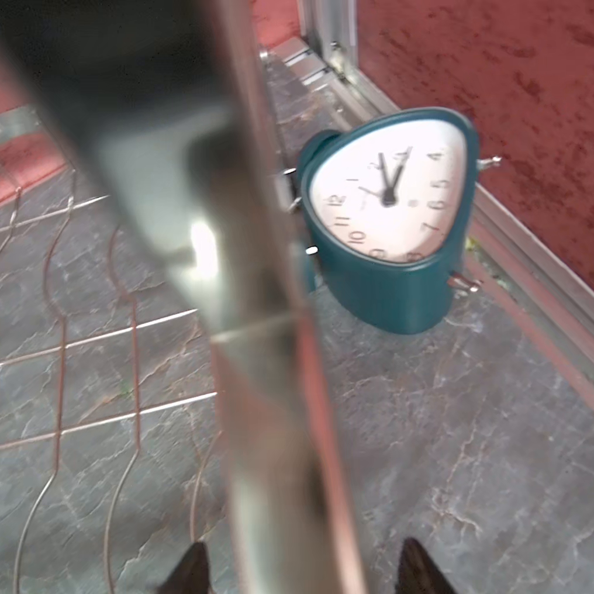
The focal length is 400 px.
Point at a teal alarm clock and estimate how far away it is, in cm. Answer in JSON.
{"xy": [387, 179], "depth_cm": 17.2}
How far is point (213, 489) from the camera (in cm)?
19.0
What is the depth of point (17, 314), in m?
0.25
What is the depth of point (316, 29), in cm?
31.4
